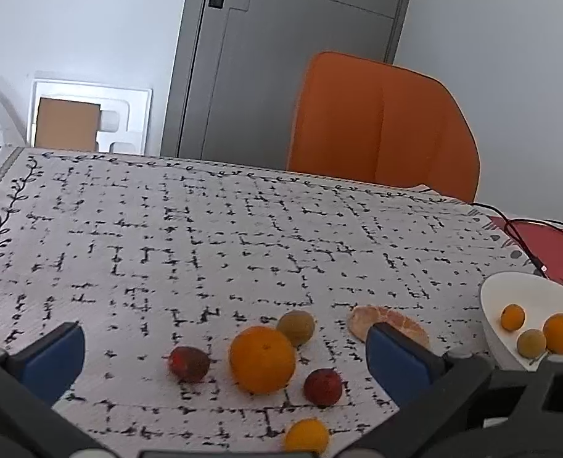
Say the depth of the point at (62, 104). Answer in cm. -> ~152.6 centimeters.
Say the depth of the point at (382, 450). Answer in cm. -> ~6.5 centimeters.
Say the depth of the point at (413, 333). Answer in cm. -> ~34.0 centimeters.
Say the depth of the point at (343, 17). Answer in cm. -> ~169.5 centimeters.
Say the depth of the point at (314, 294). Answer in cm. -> ~38.0 centimeters.
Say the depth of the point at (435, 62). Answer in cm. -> ~155.7 centimeters.
